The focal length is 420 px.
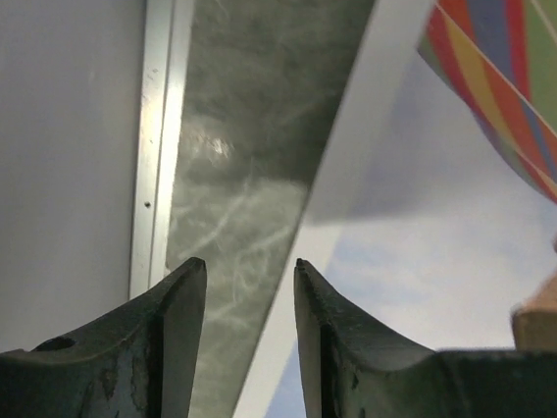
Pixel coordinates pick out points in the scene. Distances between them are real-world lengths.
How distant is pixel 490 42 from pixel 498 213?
0.066 metres

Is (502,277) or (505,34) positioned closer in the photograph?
(505,34)

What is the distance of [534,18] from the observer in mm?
133

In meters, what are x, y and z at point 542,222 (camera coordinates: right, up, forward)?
(0.104, -0.005, 0.169)

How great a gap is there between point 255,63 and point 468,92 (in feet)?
0.241

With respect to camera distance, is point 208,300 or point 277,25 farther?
point 208,300

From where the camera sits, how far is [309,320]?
0.093 m

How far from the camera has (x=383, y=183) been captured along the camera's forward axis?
0.547 ft

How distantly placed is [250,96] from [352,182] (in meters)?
0.052

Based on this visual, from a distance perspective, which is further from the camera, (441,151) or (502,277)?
(502,277)

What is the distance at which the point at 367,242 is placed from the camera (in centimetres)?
18.1

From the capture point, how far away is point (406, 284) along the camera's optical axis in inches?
7.49

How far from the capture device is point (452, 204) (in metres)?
0.169

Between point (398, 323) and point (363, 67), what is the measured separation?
0.395 feet

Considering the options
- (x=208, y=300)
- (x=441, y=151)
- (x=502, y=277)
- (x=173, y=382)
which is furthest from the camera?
(x=208, y=300)

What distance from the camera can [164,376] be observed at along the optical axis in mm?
82

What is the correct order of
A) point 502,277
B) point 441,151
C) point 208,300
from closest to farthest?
1. point 441,151
2. point 502,277
3. point 208,300

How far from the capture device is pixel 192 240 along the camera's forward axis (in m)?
0.188

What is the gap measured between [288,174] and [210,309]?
84 millimetres

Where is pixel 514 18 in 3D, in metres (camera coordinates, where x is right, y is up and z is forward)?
(0.073, 0.059, 0.134)

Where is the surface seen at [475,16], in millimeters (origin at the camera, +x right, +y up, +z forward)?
(61, 60, 134)

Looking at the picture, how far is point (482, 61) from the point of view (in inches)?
5.55

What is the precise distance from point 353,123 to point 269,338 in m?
0.117
